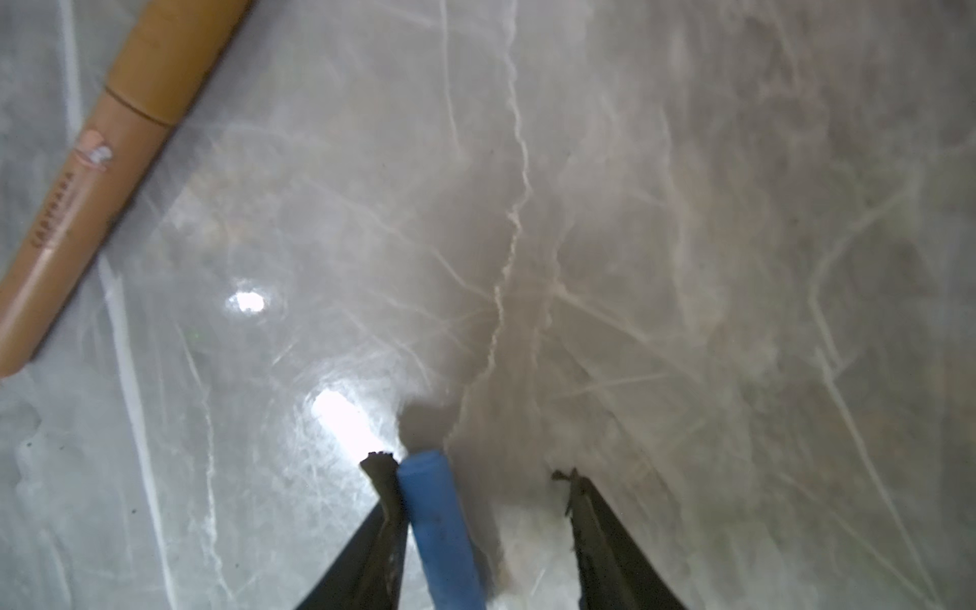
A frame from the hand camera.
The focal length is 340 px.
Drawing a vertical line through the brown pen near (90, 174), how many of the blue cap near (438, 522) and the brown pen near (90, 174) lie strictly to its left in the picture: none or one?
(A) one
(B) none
B
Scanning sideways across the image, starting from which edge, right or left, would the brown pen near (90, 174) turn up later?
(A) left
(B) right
B
